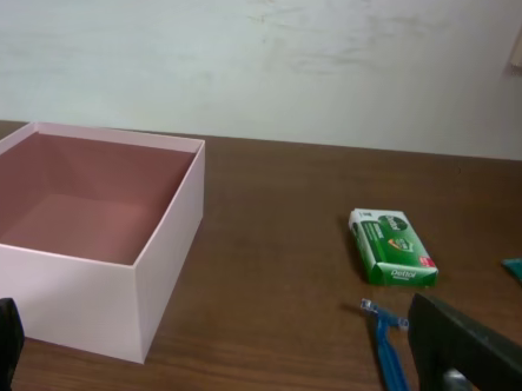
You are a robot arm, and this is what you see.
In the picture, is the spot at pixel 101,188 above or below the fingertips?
above

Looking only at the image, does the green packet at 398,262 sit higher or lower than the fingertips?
higher

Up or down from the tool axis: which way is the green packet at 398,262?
down

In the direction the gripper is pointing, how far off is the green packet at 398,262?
204 mm

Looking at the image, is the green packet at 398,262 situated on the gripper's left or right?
right

